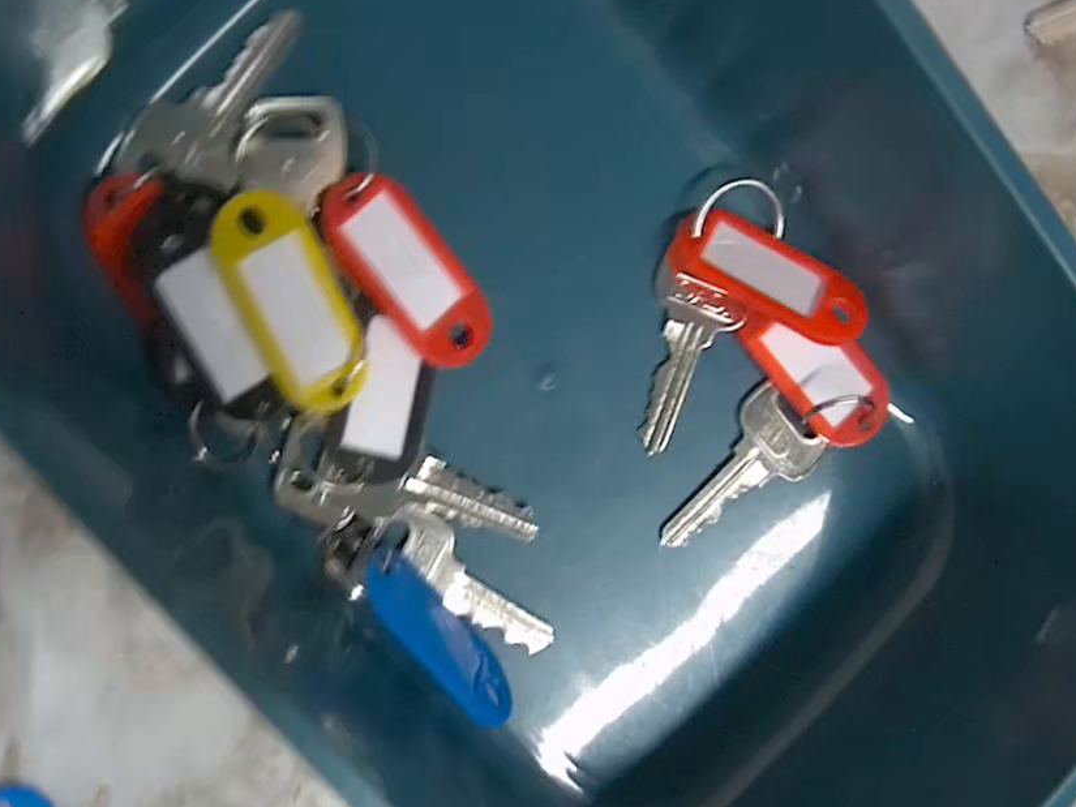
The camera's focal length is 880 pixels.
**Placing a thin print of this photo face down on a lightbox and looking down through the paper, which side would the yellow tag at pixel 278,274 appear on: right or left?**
right

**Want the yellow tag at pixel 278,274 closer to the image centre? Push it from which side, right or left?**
left

